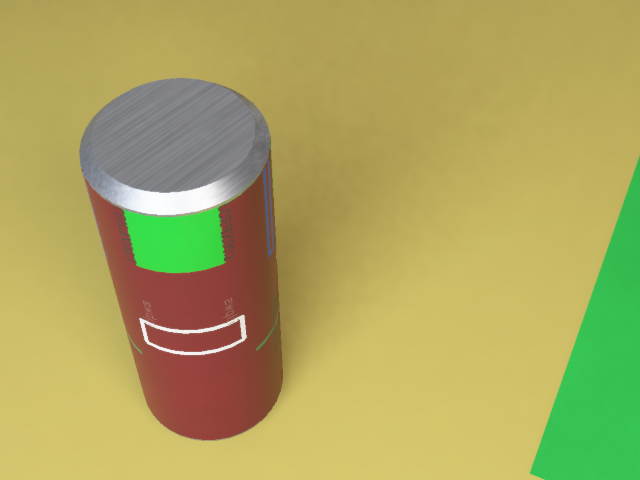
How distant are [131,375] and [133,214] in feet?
0.438

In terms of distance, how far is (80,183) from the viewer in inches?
17.06

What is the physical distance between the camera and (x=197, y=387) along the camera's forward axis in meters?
0.318

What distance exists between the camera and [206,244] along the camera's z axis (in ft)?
0.860

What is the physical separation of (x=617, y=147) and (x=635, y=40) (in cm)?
8.2

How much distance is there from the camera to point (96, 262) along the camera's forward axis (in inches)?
15.93

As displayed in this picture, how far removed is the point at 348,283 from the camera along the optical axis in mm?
398

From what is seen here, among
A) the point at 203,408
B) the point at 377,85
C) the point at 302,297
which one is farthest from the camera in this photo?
the point at 377,85

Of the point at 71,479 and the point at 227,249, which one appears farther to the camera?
the point at 71,479

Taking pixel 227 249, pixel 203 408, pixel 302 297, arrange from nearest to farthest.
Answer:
pixel 227 249, pixel 203 408, pixel 302 297

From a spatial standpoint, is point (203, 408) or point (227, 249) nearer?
point (227, 249)

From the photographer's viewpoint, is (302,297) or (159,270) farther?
(302,297)

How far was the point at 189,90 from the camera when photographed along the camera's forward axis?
275 millimetres

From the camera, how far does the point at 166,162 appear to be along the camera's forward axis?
0.841ft

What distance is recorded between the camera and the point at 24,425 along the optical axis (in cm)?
35.6

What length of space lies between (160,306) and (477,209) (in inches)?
7.31

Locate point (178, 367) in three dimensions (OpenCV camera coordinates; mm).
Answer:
(-46, 41, 309)

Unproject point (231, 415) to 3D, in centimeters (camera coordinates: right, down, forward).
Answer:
(-3.1, 6.2, 33.6)

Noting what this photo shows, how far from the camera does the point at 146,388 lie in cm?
33.8

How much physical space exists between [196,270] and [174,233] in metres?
0.018

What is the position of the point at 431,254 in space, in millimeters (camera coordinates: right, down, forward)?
(48, 6, 408)

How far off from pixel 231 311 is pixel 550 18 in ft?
0.983

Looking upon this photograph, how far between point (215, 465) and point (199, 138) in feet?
0.452
